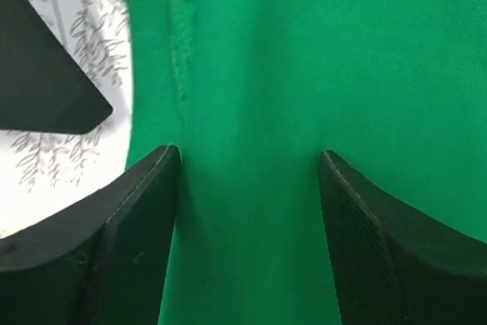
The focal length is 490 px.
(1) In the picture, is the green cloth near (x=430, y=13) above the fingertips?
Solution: yes
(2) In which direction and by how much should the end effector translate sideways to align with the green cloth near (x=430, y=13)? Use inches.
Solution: right by 2.3in
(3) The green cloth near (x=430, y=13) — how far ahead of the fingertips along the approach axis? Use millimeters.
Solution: around 39mm
